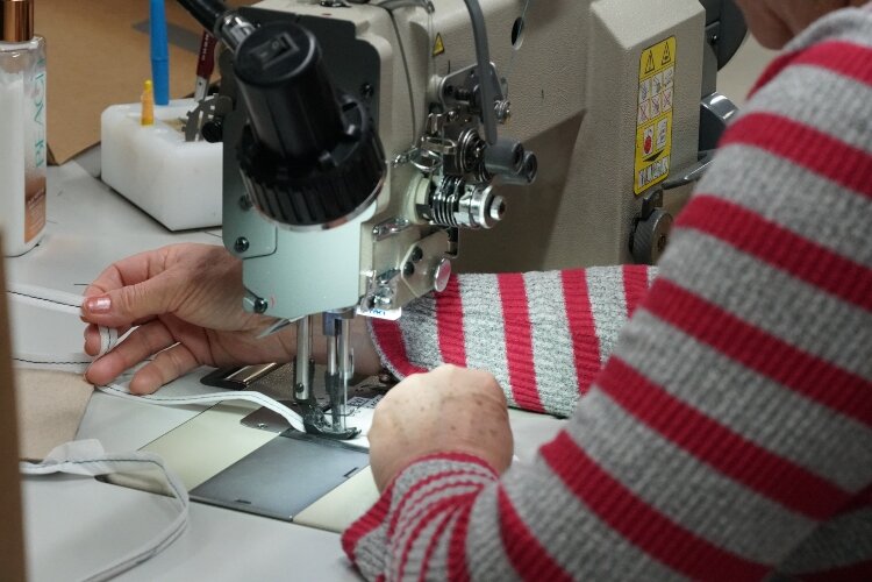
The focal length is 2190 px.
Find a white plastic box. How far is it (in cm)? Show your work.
Location: (162, 165)
Opposite edges: (106, 109), (220, 224)
Size in pixels = sqrt((220 - 106)^2 + (224 - 109)^2) = 162 px
Real size ≈ 13.4 cm
Distance from the camera = focal length * real size / size in pixels = 2190 * 13.4 / 162 = 181.1 cm
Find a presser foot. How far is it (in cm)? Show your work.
Location: (323, 424)
Opposite edges: (297, 403), (355, 438)
Size in pixels = sqrt((355 - 297)^2 + (438 - 403)^2) = 68 px
Real size ≈ 4.5 cm
Distance from the camera = focal length * real size / size in pixels = 2190 * 4.5 / 68 = 144.9 cm
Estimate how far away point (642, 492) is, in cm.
110.4
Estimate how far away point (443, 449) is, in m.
1.28
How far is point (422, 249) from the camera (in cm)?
145.3
